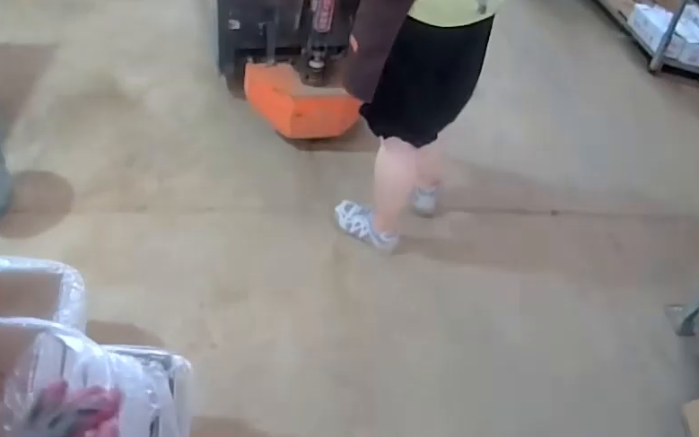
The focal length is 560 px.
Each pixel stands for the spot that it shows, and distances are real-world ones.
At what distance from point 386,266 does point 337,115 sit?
593 millimetres

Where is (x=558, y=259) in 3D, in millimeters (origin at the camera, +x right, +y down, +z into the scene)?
(853, 155, 2126)

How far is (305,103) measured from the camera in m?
1.996

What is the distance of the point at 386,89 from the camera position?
136.2 cm

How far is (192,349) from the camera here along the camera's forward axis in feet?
4.905

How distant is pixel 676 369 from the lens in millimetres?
1882

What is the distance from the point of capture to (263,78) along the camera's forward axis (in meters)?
2.031

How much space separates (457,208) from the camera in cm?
218.1

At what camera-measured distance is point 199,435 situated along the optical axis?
133.8cm

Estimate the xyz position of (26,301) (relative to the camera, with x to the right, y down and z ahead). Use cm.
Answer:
(-77.1, 20.2, 116.0)

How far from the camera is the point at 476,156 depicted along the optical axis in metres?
2.500

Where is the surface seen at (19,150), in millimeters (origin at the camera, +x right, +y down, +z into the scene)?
(-1252, -277, 1846)

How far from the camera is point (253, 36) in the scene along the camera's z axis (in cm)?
200.9
